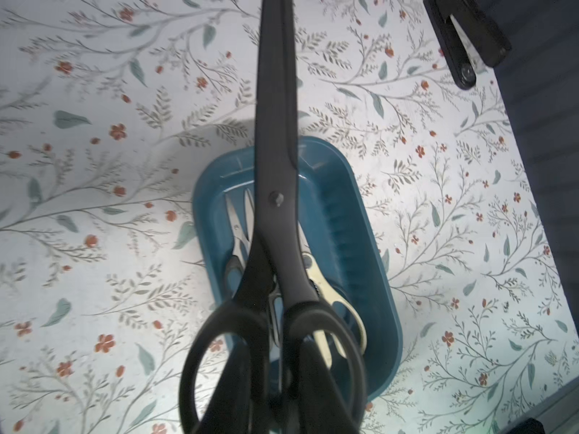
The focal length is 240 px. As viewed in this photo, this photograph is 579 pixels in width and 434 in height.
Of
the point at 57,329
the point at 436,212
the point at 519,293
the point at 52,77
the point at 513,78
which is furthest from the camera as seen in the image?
the point at 513,78

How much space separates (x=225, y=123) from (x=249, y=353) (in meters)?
0.259

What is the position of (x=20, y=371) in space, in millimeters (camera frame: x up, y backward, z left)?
(-128, -197, 238)

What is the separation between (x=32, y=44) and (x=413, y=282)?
1.664ft

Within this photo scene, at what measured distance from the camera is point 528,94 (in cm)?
46.8

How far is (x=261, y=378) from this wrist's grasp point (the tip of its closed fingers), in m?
0.017

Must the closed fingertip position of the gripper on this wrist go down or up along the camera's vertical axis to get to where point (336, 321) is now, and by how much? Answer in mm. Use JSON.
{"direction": "up", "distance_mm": 18}

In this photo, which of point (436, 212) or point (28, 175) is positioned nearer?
point (28, 175)

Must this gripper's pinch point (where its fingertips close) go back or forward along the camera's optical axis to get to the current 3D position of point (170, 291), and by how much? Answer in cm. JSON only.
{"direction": "forward", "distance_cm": 14.8}

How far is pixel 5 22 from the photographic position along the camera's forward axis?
223 mm

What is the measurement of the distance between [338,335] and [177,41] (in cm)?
33.6

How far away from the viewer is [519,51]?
467mm

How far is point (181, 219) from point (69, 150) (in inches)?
4.97

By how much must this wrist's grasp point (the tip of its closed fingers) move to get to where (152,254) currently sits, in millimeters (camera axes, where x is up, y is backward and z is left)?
(14, -147, 135)

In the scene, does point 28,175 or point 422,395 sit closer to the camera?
point 28,175

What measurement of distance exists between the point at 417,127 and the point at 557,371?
1.347 ft

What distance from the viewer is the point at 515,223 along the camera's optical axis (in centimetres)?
41.7

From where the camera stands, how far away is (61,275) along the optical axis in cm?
21.4

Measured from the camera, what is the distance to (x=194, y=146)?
0.882ft

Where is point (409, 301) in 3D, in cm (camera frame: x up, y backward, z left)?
(-10.5, -33.6, -15.8)

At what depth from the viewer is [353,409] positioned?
7.4cm

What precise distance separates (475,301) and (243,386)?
41.7 centimetres

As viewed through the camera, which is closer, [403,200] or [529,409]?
[403,200]

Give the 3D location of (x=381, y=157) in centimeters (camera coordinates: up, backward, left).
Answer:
(7.8, -35.0, -12.6)

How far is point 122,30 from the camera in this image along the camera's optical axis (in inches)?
10.17

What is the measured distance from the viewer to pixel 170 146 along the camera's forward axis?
260mm

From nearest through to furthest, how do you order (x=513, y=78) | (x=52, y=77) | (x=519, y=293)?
(x=52, y=77) < (x=519, y=293) < (x=513, y=78)
